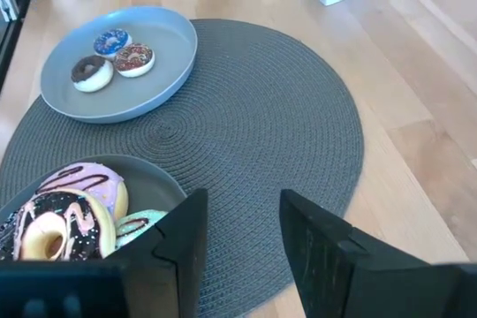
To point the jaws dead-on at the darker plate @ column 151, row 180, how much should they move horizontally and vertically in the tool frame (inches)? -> 2.9 inches left and 2.1 inches down
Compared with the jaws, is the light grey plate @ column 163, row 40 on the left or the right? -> left
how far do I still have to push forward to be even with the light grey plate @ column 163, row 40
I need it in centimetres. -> 29.9 centimetres
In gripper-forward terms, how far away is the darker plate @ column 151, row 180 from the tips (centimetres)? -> 13.9 centimetres
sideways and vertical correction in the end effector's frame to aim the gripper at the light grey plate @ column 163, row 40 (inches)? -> 3.3 inches left and 2.7 inches up
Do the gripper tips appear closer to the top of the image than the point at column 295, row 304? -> yes
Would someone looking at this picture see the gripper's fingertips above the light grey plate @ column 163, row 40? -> no
